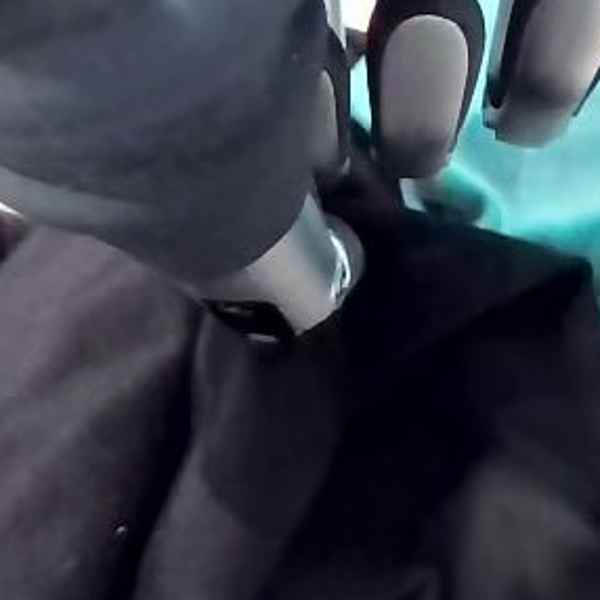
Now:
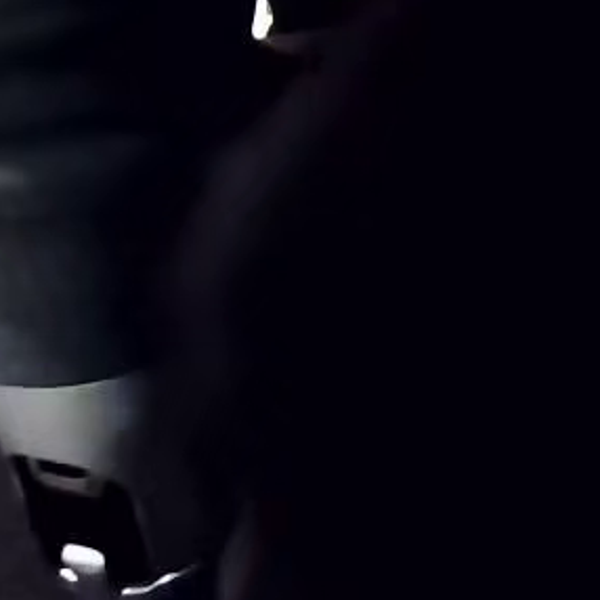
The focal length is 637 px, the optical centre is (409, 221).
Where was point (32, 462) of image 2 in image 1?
on the gripper
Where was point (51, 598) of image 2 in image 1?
on the gripper
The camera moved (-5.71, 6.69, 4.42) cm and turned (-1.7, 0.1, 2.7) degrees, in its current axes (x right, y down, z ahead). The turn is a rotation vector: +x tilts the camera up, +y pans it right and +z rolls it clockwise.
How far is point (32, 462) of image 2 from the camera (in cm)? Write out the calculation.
In image 1: it moves with the camera, so can't triangulate
Depth ≈ 7.0 cm
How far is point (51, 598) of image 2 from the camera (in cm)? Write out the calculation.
In image 1: it moves with the camera, so can't triangulate
Depth ≈ 9.7 cm
